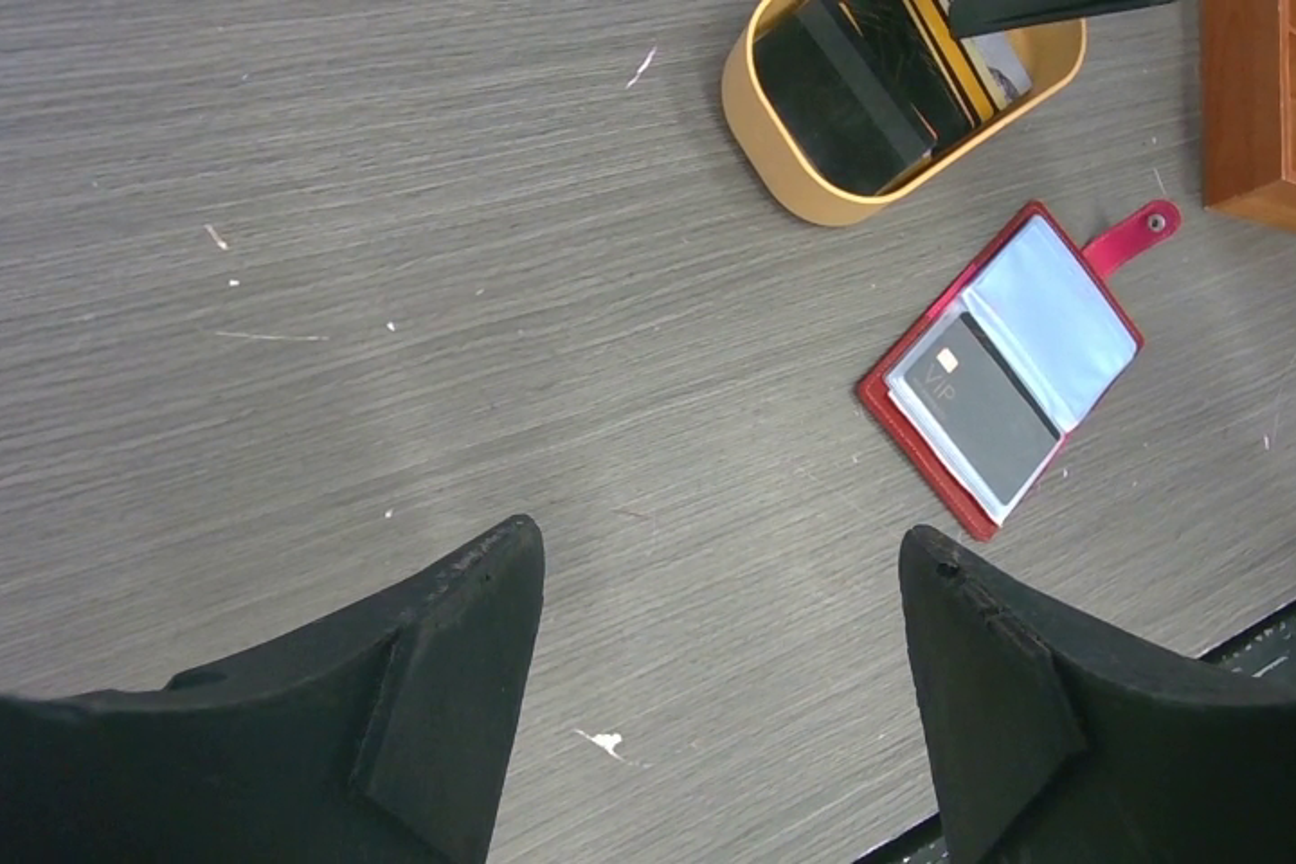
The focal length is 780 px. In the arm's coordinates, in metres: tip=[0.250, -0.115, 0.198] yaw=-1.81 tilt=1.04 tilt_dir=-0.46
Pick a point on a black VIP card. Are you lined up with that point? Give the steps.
Black VIP card: at (976, 400)
Spot straight below the gripper: (569, 533)
Gap right in the picture ≈ 0.195 m
Gap up in the picture ≈ 0.064 m
Picture right, in the arm's axes = (cos(yaw), sin(yaw)) = (cos(-1.81), sin(-1.81)) = (-0.237, -0.972)
Picture up, in the arm's axes = (-sin(yaw), cos(yaw)) = (0.972, -0.237)
Move = gap right · picture right + gap up · picture up = 0.195 · (-0.237, -0.972) + 0.064 · (0.972, -0.237) = (0.016, -0.205) m
New position = tip + move = (0.250, -0.115) + (0.016, -0.205) = (0.266, -0.320) m
Distance to move = √(0.016² + (-0.205)²) = 0.206 m
Lined up (within 0.02 m)? 0.206 ≥ 0.02, so no
